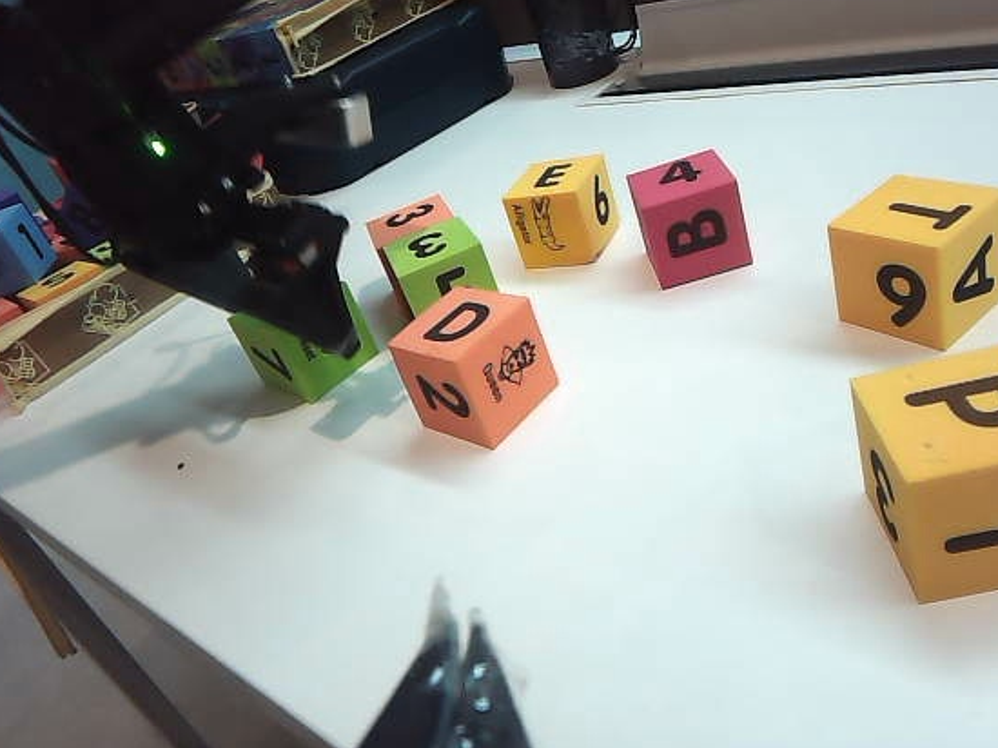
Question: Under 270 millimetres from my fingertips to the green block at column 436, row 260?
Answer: No

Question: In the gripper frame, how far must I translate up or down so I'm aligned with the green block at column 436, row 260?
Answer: 125 millimetres down

